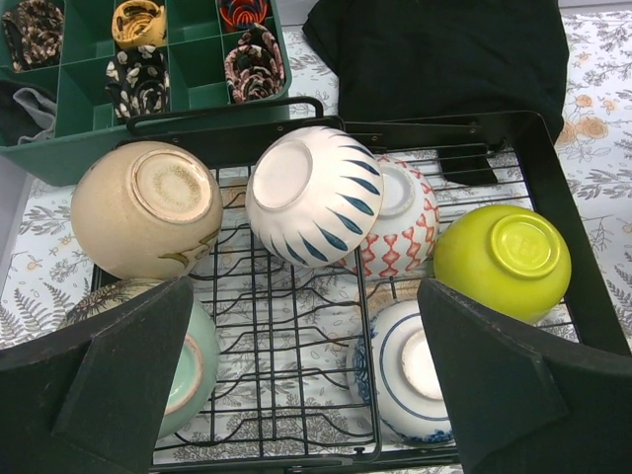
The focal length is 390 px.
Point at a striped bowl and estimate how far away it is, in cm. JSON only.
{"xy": [314, 192], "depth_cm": 26.0}
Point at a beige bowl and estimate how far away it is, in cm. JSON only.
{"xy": [145, 207], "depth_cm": 26.2}
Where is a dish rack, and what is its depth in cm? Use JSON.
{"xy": [279, 414], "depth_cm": 33.2}
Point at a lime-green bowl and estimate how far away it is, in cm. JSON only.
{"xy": [501, 256], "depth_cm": 29.1}
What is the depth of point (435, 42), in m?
0.429
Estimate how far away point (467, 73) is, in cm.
40.7
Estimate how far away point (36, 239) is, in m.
0.412
